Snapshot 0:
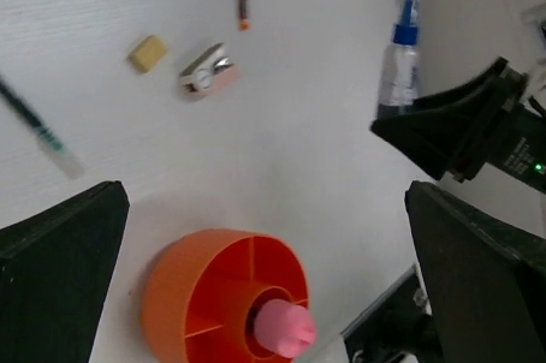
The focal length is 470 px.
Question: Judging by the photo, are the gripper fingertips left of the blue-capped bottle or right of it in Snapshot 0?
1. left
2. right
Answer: 1.

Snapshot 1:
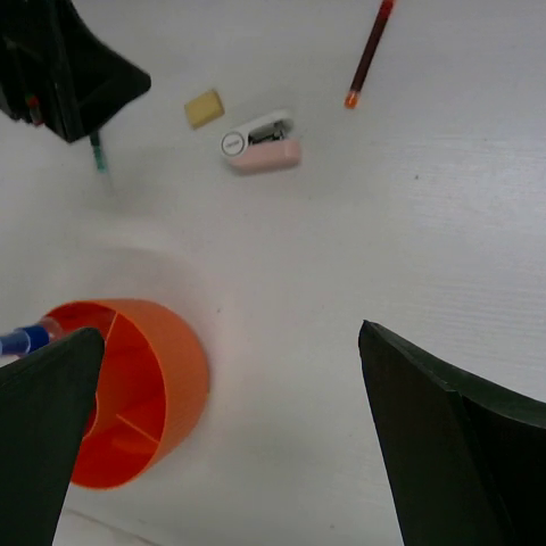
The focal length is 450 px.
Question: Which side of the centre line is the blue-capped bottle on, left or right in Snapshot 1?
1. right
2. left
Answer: 2.

